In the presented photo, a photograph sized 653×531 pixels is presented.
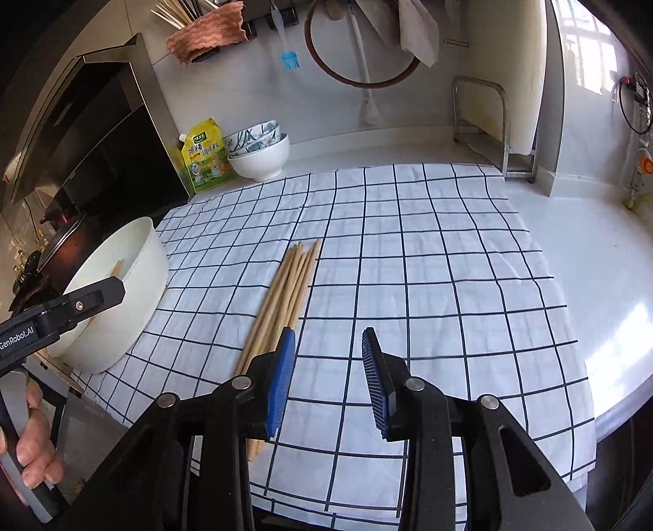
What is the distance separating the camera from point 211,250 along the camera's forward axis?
1.156 ft

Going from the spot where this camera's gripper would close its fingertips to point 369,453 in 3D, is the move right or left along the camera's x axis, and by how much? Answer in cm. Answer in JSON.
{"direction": "right", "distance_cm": 2.8}

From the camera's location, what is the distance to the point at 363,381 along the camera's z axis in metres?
0.180

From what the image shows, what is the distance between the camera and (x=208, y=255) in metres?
0.345

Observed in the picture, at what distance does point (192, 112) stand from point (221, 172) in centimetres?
18.6

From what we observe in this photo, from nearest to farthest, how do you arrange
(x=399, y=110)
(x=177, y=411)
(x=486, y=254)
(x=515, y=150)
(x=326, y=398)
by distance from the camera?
(x=177, y=411), (x=326, y=398), (x=486, y=254), (x=515, y=150), (x=399, y=110)

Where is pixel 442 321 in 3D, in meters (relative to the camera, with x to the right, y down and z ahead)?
(0.098, 0.036, 0.197)

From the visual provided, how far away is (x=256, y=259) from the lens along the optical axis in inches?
12.06

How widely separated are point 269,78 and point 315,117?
143 mm

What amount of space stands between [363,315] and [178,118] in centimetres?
64.3

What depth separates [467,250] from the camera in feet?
0.795

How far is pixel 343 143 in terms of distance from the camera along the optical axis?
20.11 inches

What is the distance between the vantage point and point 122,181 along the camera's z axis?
490 millimetres

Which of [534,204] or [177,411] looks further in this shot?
[534,204]

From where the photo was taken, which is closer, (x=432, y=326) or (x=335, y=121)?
(x=432, y=326)

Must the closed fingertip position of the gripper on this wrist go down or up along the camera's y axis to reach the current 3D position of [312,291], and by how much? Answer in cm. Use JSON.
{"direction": "up", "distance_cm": 2.4}

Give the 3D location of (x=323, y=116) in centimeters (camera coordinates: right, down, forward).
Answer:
(-0.8, -35.9, 47.4)

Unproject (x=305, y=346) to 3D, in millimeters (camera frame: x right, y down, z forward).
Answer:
(-19, 58, 213)

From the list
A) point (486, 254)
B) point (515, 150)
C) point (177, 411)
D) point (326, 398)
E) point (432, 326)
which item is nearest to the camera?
point (177, 411)

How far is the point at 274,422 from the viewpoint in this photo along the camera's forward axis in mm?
68

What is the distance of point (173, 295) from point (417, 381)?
1.101ft

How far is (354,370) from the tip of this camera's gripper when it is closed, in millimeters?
72

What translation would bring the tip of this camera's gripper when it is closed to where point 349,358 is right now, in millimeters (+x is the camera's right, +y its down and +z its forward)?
(17, 28, 67)

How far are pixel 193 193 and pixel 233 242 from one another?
34.8 cm

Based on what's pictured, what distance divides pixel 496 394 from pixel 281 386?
16.2 cm

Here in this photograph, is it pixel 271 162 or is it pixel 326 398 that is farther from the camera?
pixel 271 162

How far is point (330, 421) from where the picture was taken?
16.3 centimetres
